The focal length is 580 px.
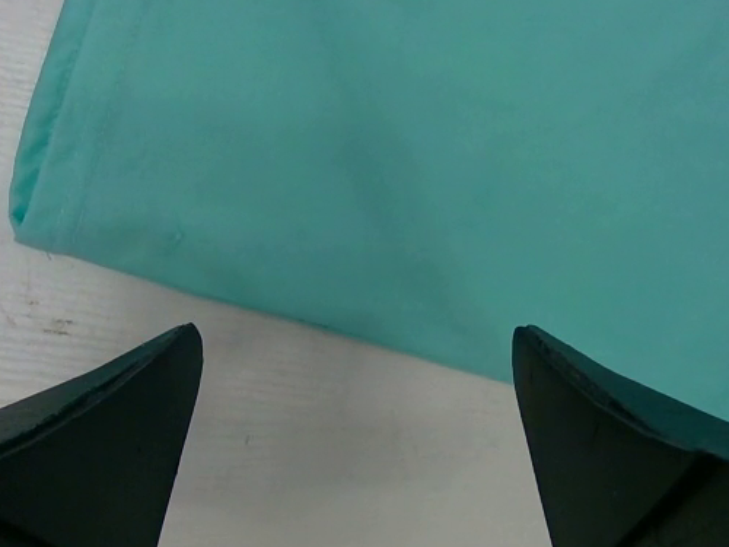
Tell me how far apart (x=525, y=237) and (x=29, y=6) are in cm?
21.3

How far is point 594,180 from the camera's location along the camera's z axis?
270 mm

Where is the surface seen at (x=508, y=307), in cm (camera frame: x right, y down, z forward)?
(6.6, 1.5, 26.3)

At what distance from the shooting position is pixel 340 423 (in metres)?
0.246

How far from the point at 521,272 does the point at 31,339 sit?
7.92 inches

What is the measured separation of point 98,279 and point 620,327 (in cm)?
23.8

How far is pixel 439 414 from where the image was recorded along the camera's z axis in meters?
0.260

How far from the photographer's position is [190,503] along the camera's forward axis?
0.756 feet

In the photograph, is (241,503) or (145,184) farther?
(241,503)

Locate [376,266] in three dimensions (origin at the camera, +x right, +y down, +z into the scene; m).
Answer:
(0.005, -0.003, 0.242)

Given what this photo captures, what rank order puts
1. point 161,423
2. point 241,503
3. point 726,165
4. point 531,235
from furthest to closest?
point 726,165 → point 531,235 → point 241,503 → point 161,423

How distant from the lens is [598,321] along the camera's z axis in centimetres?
27.9

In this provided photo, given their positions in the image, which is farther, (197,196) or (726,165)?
(726,165)

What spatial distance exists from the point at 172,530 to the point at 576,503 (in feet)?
0.597

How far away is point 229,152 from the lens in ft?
0.720

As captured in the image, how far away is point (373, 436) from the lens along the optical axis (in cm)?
25.1

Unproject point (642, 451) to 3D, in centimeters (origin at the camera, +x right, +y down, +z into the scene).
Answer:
(3.8, 2.4, 7.7)

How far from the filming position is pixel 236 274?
0.739 ft

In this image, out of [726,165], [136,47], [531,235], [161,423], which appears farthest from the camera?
[726,165]

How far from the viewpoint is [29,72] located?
7.77 inches

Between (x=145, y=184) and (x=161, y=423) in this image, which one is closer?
(x=161, y=423)

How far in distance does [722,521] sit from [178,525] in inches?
8.57

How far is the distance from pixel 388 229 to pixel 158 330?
0.327 feet
